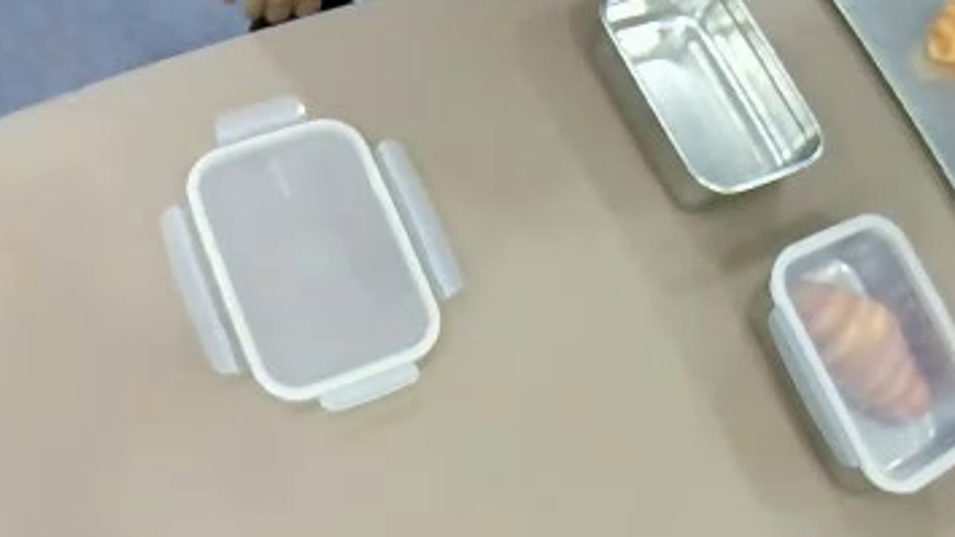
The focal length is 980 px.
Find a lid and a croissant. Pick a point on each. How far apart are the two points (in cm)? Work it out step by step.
Lid: at (308, 249), depth ≈ 63.9 cm
Croissant: at (859, 338), depth ≈ 68.3 cm
Difference across the image ≈ 39.2 cm
Depth difference = 68.3 − 63.9 = 4.4 cm
Total distance = √(difference across the image² + depth difference²) = √(39.2² + 4.4²) = 39.4 cm
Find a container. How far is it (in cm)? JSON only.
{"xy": [710, 101], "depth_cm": 76.7}
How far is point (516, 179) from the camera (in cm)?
70.0
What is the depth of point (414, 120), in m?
0.70
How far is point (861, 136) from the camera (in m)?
0.80
